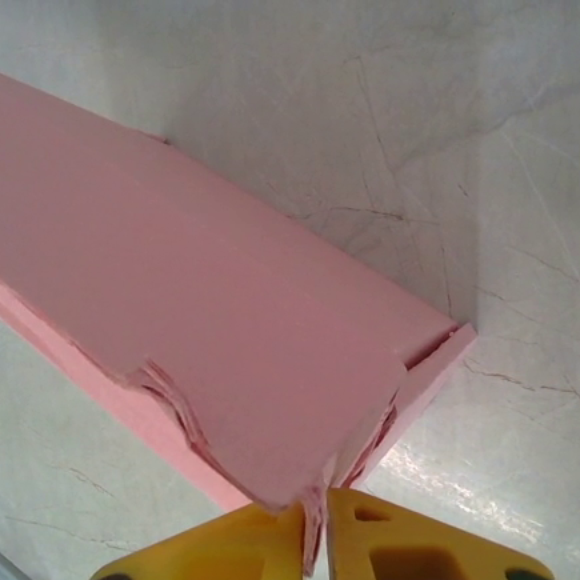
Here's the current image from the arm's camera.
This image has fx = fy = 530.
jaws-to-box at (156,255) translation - 3.2 centimeters to the left, 3.8 centimeters up and 3.1 centimeters forward
